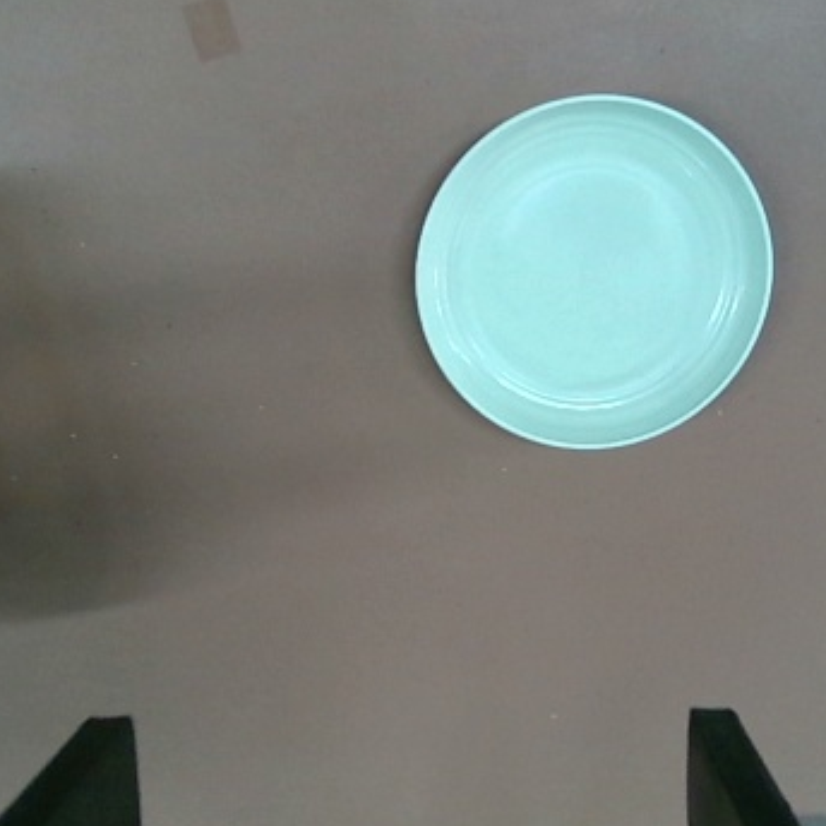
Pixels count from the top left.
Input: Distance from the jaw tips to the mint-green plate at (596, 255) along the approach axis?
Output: About 37.6 centimeters.
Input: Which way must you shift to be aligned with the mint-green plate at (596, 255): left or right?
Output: Right.
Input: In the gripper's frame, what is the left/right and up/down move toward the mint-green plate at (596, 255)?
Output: Right 7.7 centimeters / up 10.0 centimeters.
